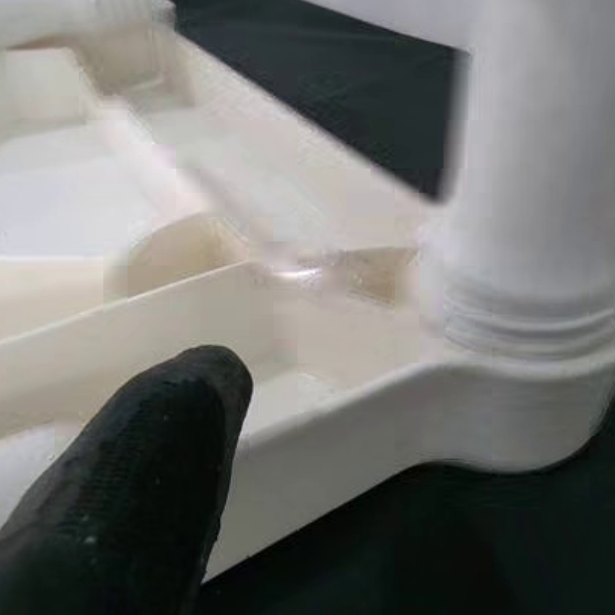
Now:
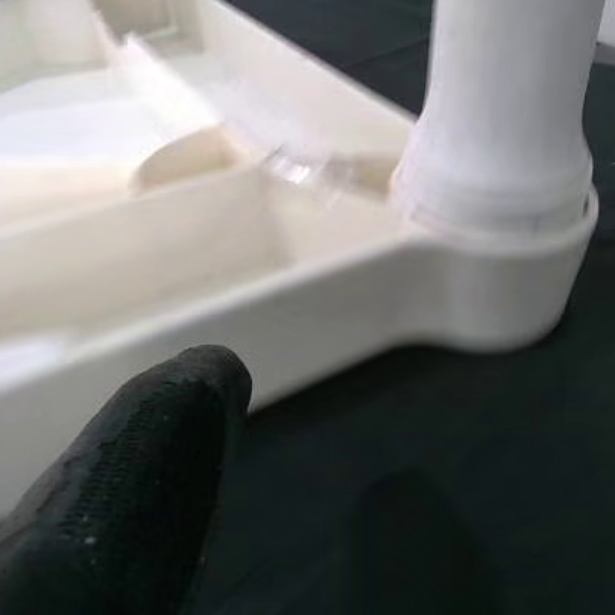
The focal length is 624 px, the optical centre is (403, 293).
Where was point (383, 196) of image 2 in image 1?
[399, 300]
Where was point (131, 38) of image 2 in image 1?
[116, 100]
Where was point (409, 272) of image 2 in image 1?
[433, 396]
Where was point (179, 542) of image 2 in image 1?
on the gripper
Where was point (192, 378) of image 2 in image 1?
on the gripper
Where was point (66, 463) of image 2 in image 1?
on the gripper
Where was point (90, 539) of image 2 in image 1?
on the gripper
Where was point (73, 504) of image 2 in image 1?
on the gripper
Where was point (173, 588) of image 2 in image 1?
on the gripper
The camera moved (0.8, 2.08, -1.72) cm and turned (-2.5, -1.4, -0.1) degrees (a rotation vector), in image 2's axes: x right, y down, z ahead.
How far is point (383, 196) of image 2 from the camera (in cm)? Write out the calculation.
Match in image 1: (399, 300)
Lens distortion: small
Corrected for the turn = (399, 300) rotated by (2.5, 1.4, 0.1) degrees = (414, 273)
Parallax in y = 273 - 196 = 77 px
Pixels from centre = 273 - 293 = -20 px
Depth = (focal length * move down - pixels from centre * move ahead) / parallax = (624 * 2.08 - (-20) * (-1.72)) / 77 = (1297.92 - 34.4) / 77 = 1263.52 / 77 = 16.4 cm
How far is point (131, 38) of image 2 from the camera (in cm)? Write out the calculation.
Match in image 1: (116, 100)
Lens distortion: small
Corrected for the turn = (116, 100) rotated by (2.5, 1.4, 0.1) degrees = (131, 72)
Parallax in y = 72 - 38 = 34 px
Pixels from centre = 72 - 293 = -221 px
Depth = (focal length * move down - pixels from centre * move ahead) / parallax = (624 * 2.08 - (-221) * (-1.72)) / 34 = (1297.92 - 380.12) / 34 = 917.8 / 34 = 27.0 cm
